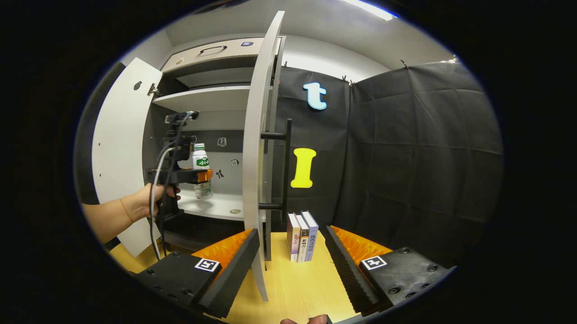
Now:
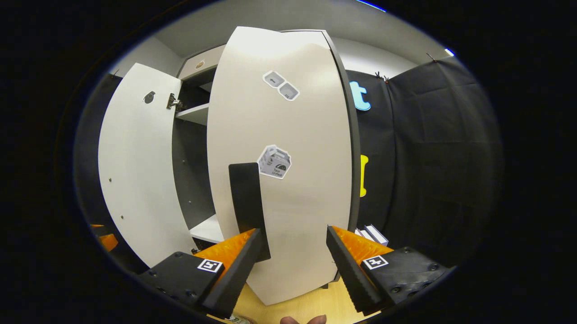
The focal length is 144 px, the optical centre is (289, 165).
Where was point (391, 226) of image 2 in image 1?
[339, 220]
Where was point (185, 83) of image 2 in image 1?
[165, 75]
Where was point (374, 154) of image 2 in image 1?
[324, 149]
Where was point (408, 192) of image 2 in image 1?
[355, 188]
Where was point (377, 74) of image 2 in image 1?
[343, 77]
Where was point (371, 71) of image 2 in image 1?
[339, 74]
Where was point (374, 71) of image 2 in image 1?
[342, 75]
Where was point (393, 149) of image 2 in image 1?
[344, 147]
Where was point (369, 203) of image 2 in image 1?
[316, 195]
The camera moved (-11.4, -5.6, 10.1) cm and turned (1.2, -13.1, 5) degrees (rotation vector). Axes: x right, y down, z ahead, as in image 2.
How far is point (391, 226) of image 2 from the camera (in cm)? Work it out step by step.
In image 1: (339, 220)
Lens distortion: too large to triangulate
Estimated depth ≈ 84.2 cm
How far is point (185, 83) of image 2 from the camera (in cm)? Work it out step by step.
In image 1: (165, 75)
Lens distortion: too large to triangulate
Estimated depth ≈ 32.8 cm
